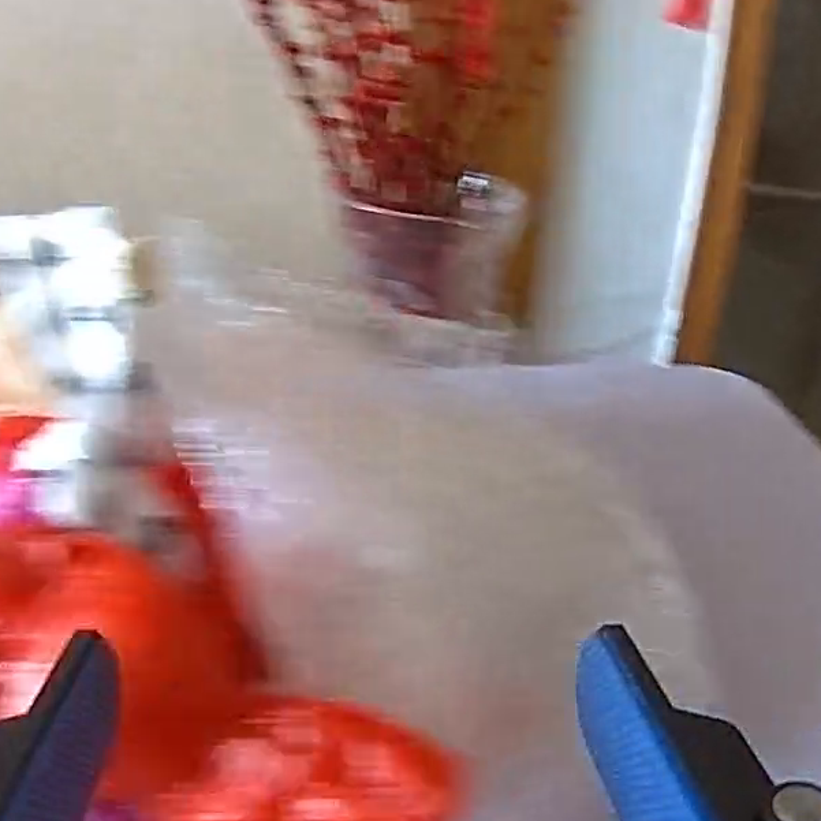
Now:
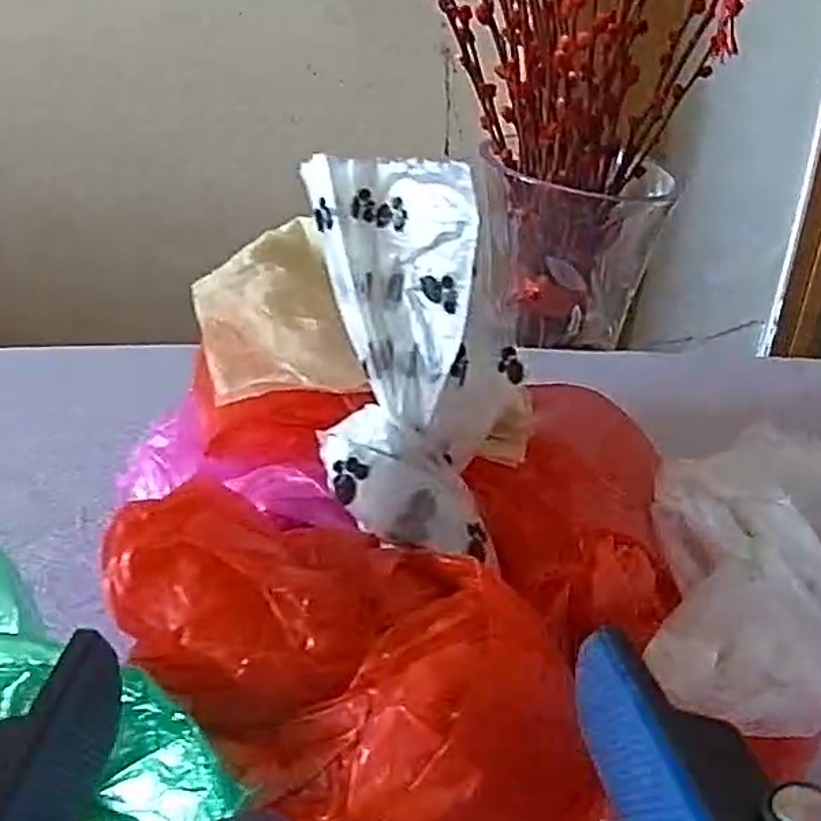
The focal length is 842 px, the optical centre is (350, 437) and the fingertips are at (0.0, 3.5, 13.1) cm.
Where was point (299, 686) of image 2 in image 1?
out of view
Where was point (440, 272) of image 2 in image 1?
[115, 304]
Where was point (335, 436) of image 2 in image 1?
[29, 449]
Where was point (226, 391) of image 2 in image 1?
out of view
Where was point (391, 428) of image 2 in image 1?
[88, 439]
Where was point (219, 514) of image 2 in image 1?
out of view
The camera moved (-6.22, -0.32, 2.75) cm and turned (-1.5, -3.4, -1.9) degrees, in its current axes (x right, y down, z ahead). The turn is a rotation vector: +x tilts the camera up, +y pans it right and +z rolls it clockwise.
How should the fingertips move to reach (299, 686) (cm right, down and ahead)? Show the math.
Match in image 1: out of view, so can't triangulate
Depth by eye ≈ 14.8 cm
Right of the camera = (x − centre x) × depth ÷ focal length = (299 − 350) × 14.8 ÷ 842 = -0.9 cm
Down from the camera = (y − centre y) × depth ÷ focal length = (686 − 437) × 14.8 ÷ 842 = 4.4 cm
From the fingertips = (right, down, depth) − fingertips = (-0.9, 4.4, 14.8) − (0.0, 3.5, 13.1) = (-0.9, 0.9, 1.7) cm
Would closing now pinch that exact spot? maybe
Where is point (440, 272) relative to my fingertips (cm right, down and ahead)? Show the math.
Match in image 1: (115, 304)
Lens distortion: small
Corrected for the turn = (115, 304) rotated by (1.5, 3.4, 1.9) degrees = (172, 277)
Shift in x = 172 − 440 = -268 px
Pixels from centre = 172 − 350 = -178 px
Depth = (focal length × move right − pixels from centre × move ahead) ÷ shift = (842 × (-6.22) − (-178) × 2.75) ÷ (-268) = (-5237.24 − (-489.5)) ÷ (-268) = -4747.74 ÷ (-268) = 17.7 cm
Right of the camera = (x − centre x) × depth ÷ focal length = (440 − 350) × 17.7 ÷ 842 = 1.9 cm
Down from the camera = (y − centre y) × depth ÷ focal length = (272 − 437) × 17.7 ÷ 842 = -3.5 cm
From the fingertips = (right, down, depth) − fingertips = (1.9, -3.5, 17.7) − (0.0, 3.5, 13.1) = (1.9, -7.0, 4.6) cm
Would closing now pinch that exact spot? no
